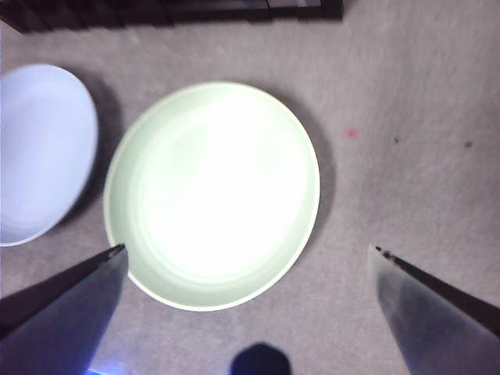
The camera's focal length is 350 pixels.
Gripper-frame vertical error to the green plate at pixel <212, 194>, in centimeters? Go 5.5 cm down.
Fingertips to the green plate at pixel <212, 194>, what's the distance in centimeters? roughly 21.2 cm
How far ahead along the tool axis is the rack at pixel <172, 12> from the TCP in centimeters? 30.2 cm from the fingertips.
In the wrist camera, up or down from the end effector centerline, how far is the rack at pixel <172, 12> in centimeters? Estimate: 10.8 cm up.
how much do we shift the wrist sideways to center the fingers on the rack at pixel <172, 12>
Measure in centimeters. That's 8.7 cm to the left.
